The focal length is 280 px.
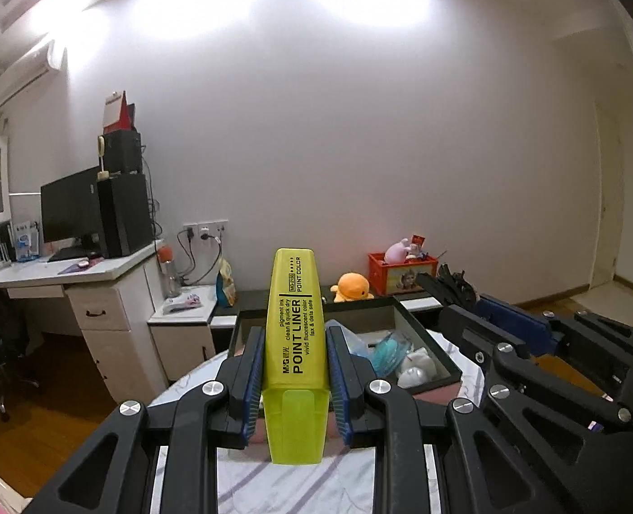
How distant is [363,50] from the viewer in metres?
1.212

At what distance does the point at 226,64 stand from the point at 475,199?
5.354ft

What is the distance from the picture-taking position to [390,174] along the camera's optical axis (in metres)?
1.414

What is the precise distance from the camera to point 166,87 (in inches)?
44.26

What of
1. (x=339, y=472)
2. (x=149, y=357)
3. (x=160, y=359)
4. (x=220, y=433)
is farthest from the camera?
(x=160, y=359)

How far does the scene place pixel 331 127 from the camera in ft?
4.303

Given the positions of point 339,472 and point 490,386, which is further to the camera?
point 339,472

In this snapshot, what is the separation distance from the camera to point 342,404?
0.246 feet

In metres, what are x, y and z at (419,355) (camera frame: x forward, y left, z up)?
(0.327, -0.135, -0.126)

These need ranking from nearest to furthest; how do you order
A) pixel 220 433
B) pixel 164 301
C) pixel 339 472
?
pixel 220 433 → pixel 339 472 → pixel 164 301

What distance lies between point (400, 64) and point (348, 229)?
1.023 m

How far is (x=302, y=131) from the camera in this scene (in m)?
1.299

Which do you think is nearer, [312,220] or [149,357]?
[149,357]

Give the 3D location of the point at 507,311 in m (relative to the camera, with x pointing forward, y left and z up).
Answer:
(0.116, -0.099, -0.027)

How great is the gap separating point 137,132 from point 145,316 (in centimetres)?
90.1

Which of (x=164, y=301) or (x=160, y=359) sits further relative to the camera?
(x=164, y=301)

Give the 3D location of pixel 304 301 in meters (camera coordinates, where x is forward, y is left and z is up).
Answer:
(0.124, 0.005, -0.020)

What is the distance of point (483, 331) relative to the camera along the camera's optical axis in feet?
0.345

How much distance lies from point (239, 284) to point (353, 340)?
1.185 m

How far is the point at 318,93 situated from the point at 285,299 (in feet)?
4.657

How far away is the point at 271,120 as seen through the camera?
1262 millimetres

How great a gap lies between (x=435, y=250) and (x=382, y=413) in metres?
1.650

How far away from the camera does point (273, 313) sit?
119 millimetres
